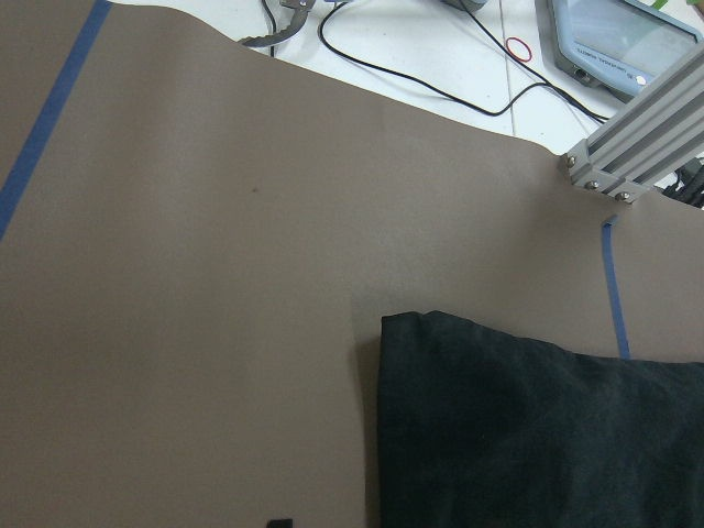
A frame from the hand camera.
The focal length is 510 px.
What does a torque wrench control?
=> How tightly a fastener is turned
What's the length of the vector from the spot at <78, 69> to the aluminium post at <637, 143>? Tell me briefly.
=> They're about 38.3 centimeters apart.
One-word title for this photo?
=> Workspace
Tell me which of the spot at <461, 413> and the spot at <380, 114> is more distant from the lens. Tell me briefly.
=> The spot at <380, 114> is the farther one.
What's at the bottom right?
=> It's a piece of dark cloth lying on the brown surface.
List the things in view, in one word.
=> Cloth, tape, cables, post, screen
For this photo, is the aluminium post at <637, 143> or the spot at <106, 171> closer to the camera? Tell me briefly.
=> The spot at <106, 171> is nearer the lens.
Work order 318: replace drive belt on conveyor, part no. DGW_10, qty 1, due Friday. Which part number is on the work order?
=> DGW_10
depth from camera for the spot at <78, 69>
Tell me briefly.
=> Somewhere near 30.7 centimeters.
